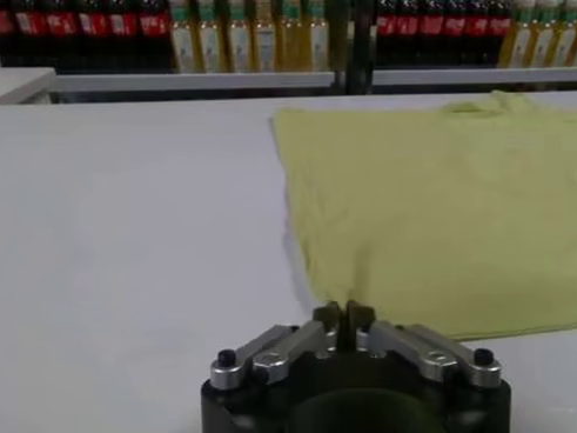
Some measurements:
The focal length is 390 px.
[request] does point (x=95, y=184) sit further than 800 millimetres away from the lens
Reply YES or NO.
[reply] NO
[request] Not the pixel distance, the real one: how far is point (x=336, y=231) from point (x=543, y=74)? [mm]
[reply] about 1221 millimetres
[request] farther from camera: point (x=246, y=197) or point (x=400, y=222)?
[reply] point (x=246, y=197)
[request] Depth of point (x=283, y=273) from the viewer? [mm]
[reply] about 273 millimetres
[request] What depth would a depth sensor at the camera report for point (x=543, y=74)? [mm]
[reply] about 1147 millimetres
